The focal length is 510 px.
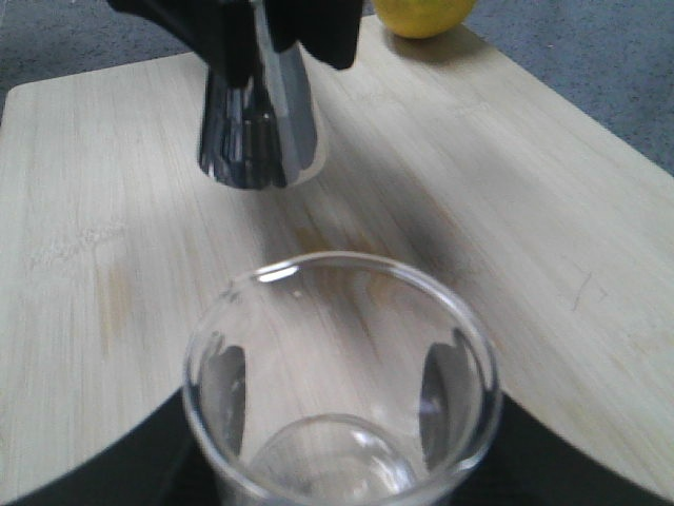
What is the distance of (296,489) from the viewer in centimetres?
11.8

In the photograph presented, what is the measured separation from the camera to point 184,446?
2.97 inches

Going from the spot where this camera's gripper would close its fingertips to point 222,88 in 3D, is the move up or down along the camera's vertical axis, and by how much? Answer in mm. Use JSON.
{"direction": "up", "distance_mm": 74}

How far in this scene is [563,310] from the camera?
17.4 centimetres

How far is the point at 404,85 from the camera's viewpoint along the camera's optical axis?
0.911 ft

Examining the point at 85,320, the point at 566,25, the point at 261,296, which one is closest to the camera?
the point at 261,296

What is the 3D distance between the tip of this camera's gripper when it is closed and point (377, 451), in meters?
0.02

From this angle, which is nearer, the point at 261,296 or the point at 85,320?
the point at 261,296

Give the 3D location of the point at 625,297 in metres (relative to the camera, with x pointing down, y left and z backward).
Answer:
(0.019, -0.096, -0.176)

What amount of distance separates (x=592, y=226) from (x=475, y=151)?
0.06 meters

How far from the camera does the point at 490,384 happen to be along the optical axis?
9.3cm

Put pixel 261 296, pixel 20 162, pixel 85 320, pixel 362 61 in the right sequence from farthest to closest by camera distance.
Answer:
pixel 362 61 > pixel 20 162 > pixel 85 320 > pixel 261 296

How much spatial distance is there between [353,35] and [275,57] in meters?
0.03

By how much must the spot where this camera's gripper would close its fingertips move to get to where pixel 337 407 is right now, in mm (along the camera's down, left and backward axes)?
(10, 1, -14)

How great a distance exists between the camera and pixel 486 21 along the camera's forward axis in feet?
1.23

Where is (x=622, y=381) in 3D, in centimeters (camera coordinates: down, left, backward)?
(4.1, -8.3, -15.4)

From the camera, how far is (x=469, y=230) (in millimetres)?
204

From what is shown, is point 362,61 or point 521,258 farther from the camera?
point 362,61

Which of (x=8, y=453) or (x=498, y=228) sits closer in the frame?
(x=8, y=453)

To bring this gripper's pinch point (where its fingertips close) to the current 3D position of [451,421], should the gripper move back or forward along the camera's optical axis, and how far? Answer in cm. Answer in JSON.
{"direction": "back", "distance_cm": 2.2}

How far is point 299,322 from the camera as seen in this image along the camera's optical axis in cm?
11.9

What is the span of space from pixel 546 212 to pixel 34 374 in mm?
193

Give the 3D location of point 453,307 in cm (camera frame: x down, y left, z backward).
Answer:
(1.3, -2.2, -10.0)

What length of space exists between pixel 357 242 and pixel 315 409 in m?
0.09

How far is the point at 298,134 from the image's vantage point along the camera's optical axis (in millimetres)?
153

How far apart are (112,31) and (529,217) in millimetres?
352

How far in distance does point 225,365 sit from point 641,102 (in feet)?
0.95
